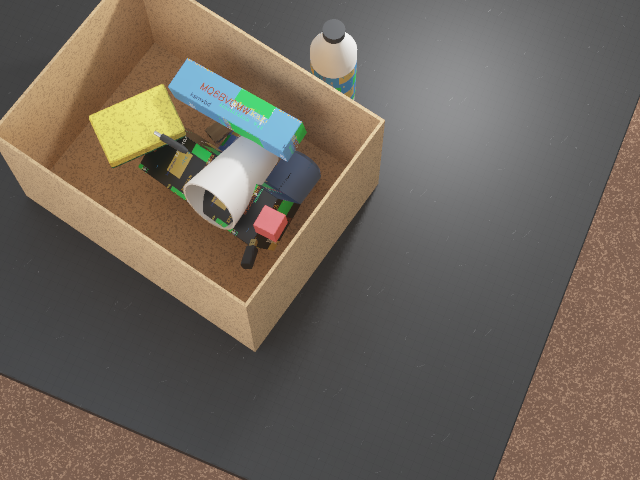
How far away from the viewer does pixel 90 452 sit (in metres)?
2.599

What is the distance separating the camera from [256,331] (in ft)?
5.636

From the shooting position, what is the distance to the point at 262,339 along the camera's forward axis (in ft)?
5.853

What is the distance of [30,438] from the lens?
2.609 metres

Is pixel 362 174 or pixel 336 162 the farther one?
pixel 336 162

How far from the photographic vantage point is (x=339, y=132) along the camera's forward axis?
178.3 cm

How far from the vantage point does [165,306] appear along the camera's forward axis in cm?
181.1

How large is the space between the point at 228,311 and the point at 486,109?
0.514 metres

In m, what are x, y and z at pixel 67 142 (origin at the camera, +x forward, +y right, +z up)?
(1.872, -0.360, 0.139)

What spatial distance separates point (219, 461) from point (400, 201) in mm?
443

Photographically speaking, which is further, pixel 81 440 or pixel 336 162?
pixel 81 440

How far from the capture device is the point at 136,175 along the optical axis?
187.1 cm

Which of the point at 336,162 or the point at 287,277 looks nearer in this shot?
the point at 287,277

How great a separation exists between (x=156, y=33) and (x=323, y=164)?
12.17 inches

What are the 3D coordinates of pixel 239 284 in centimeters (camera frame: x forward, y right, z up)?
(181.8, -11.1, -6.2)

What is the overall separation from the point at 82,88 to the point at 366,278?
0.472 meters

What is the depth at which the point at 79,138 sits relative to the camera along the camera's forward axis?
1890 mm
